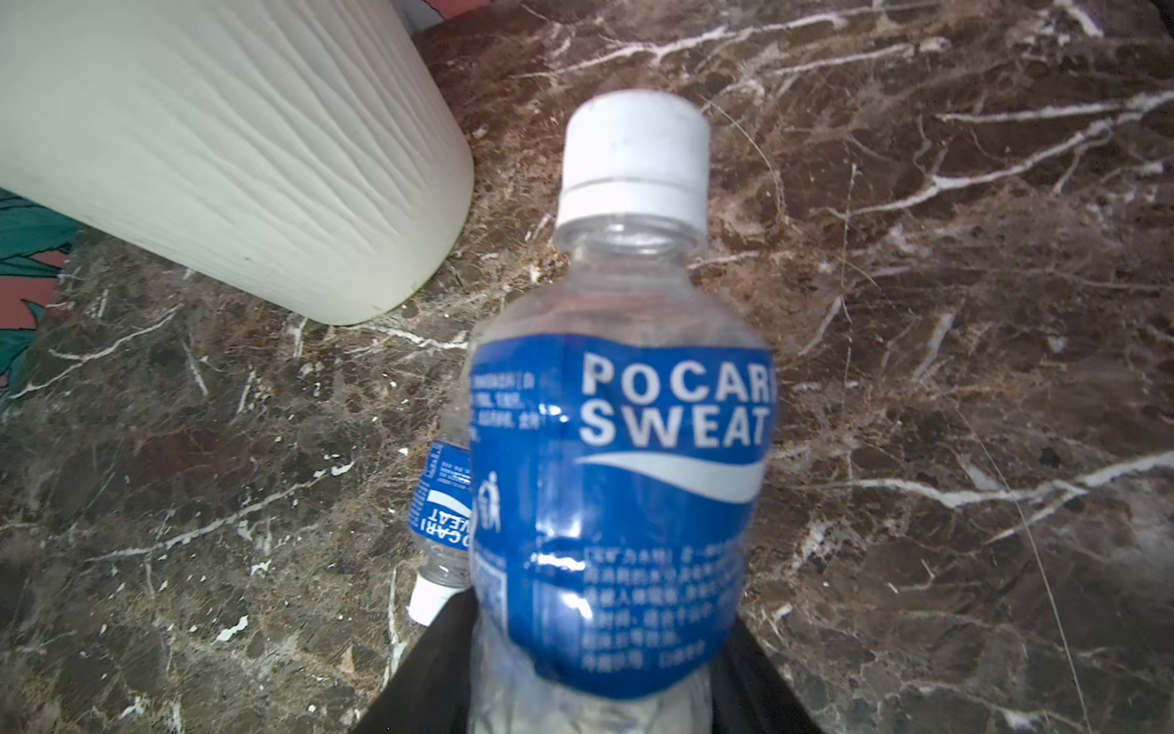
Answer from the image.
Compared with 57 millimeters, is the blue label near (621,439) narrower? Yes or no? yes
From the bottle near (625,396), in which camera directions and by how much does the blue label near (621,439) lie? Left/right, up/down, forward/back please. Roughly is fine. left: 1 millimeter, down: 6 millimeters and back: 1 millimeter
